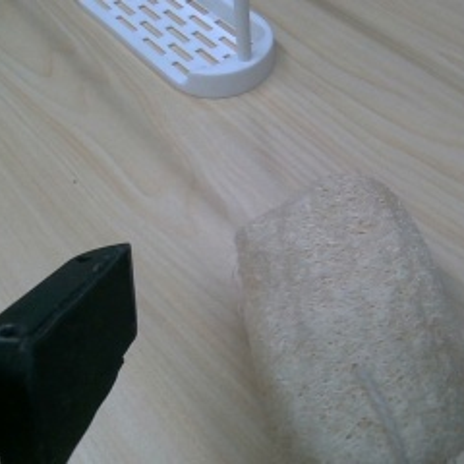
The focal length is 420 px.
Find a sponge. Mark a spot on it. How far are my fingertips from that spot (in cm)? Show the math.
Where the fingertips would meet: at (309, 256), depth ~ 11.2 cm
Sponge: at (374, 393), depth ~ 10.1 cm
Ahead = object depth - fingertip depth = 10.1 - 11.2 = -1.1 cm
Right of the fingertips ~ 1.5 cm
Down from the fingertips ~ 3.2 cm
Total distance = sqrt(ahead**2 + right**2 + down**2) = sqrt((-1.1)**2 + 1.5**2 + 3.2**2) = 3.7 cm
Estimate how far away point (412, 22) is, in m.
0.28
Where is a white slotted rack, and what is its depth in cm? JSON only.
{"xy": [178, 33], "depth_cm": 26.6}
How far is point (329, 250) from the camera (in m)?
0.12
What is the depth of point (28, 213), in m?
0.20
